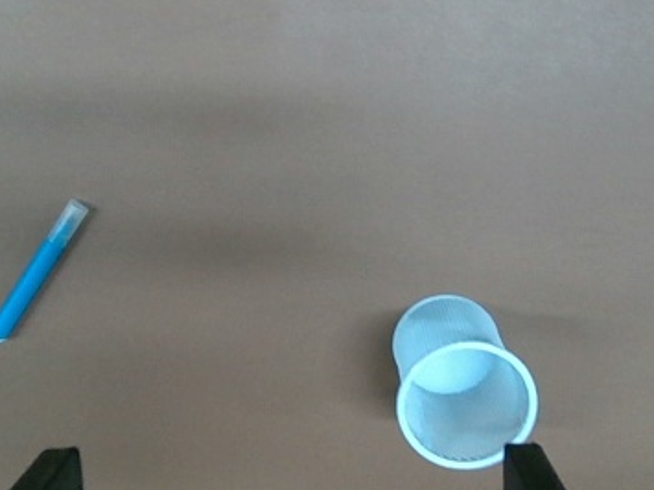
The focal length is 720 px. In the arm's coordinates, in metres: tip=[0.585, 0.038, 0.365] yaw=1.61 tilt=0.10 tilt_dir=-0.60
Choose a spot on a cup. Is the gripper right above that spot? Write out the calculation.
Cup: at (467, 406)
Spot straight below the gripper: (350, 182)
Offset right in the picture: about 0.087 m
Offset up in the picture: about -0.165 m
Picture right, in the arm's axes = (cos(yaw), sin(yaw)) = (cos(1.61), sin(1.61)) = (-0.039, 0.999)
Picture up, in the arm's axes = (-sin(yaw), cos(yaw)) = (-0.999, -0.039)
Move = offset right * picture right + offset up * picture up = 0.087 * (-0.039, 0.999) + (-0.165) * (-0.999, -0.039) = (0.161, 0.093) m
Target = tip + move = (0.585, 0.038) + (0.161, 0.093) = (0.746, 0.131) m
Distance to move = sqrt(0.161^2 + 0.093^2) = 0.186 m
Lined up (within 0.02 m)? 0.186 >= 0.02, so no
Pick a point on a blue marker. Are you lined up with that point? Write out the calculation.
Blue marker: at (72, 214)
Spot straight below the gripper: (350, 182)
Offset right in the picture: about -0.207 m
Offset up in the picture: about -0.022 m
Picture right, in the arm's axes = (cos(yaw), sin(yaw)) = (cos(1.61), sin(1.61)) = (-0.039, 0.999)
Picture up, in the arm's axes = (-sin(yaw), cos(yaw)) = (-0.999, -0.039)
Move = offset right * picture right + offset up * picture up = -0.207 * (-0.039, 0.999) + (-0.022) * (-0.999, -0.039) = (0.030, -0.206) m
Target = tip + move = (0.585, 0.038) + (0.030, -0.206) = (0.615, -0.168) m
Distance to move = sqrt(0.030^2 + (-0.206)^2) = 0.208 m
Lined up (within 0.02 m)? 0.208 >= 0.02, so no
